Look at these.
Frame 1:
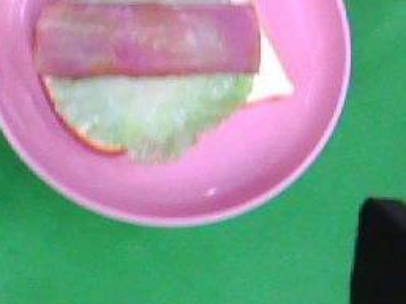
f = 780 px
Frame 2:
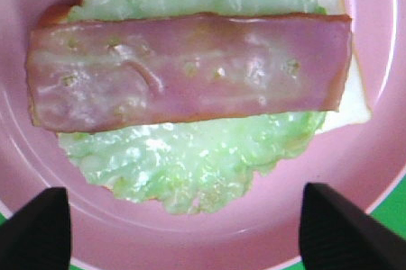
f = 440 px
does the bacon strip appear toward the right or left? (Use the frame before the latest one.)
left
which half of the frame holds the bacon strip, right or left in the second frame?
left
